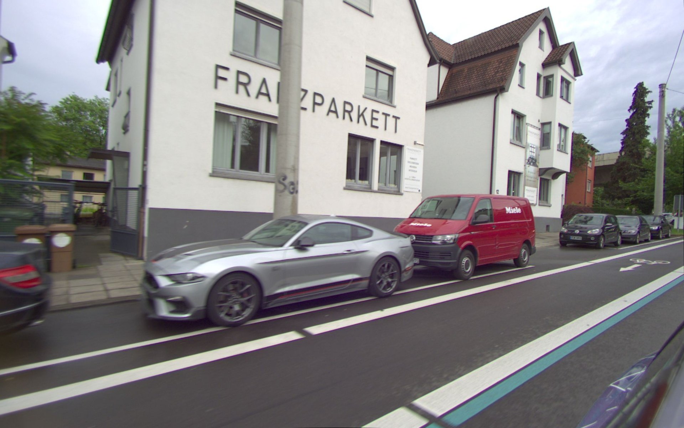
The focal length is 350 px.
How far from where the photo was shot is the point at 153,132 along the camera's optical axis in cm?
841

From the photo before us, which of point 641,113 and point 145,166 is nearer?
point 145,166

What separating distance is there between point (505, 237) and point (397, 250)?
399cm

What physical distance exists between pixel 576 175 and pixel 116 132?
41.1 metres

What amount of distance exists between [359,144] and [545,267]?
22.4ft

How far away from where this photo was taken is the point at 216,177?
9.37 meters

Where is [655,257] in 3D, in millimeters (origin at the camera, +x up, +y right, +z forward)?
(-1548, 10790, 11993)

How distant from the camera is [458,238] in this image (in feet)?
25.1

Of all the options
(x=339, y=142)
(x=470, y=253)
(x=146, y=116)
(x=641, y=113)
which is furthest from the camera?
(x=641, y=113)

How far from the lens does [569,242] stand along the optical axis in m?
16.3

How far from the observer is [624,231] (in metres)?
17.0

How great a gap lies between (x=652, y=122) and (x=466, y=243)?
46723 millimetres

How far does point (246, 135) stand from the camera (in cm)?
1393

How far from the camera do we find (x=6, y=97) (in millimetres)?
9406

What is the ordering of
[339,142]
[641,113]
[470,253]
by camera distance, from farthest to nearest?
[641,113]
[339,142]
[470,253]

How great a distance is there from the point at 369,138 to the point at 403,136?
66.2 inches

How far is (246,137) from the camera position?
1393 centimetres

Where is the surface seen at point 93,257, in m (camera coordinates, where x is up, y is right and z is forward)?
(-1.11, -5.93, 8.61)

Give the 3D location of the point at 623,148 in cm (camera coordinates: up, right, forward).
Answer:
(689, 3316, 4102)

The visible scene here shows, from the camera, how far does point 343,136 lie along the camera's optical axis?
39.1 feet

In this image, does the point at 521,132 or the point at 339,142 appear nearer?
the point at 339,142

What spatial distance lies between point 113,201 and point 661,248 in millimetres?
20435

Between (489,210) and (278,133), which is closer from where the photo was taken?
(278,133)
